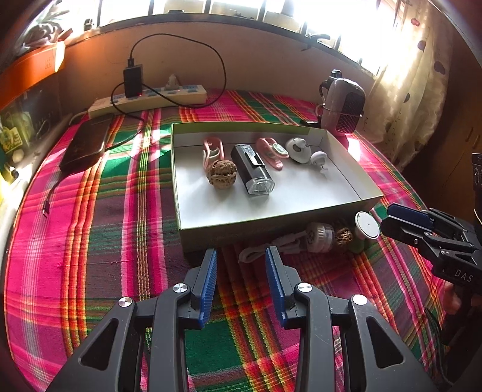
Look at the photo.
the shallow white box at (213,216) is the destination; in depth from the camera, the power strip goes closer
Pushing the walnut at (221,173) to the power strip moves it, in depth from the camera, farther
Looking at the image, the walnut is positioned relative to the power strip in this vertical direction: down.
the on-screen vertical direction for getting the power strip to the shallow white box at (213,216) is down
